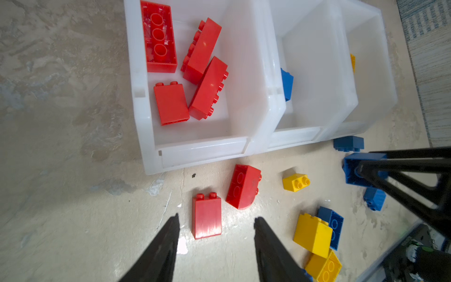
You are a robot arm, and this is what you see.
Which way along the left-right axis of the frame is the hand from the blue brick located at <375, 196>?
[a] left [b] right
a
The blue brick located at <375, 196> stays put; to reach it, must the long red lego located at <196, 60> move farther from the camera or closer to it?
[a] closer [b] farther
b
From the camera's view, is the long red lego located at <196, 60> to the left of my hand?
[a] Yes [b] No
a
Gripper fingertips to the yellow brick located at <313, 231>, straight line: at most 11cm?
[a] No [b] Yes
a
